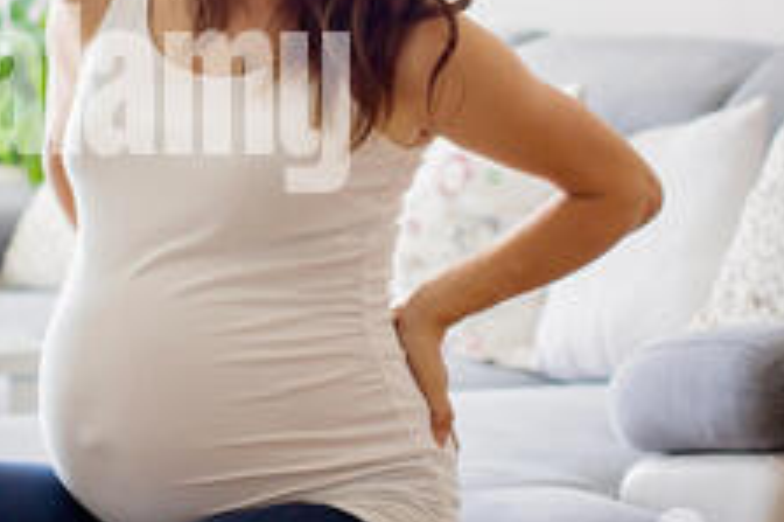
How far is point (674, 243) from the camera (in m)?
2.482
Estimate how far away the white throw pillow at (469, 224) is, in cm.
280.9
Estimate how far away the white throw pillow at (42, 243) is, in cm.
347.3
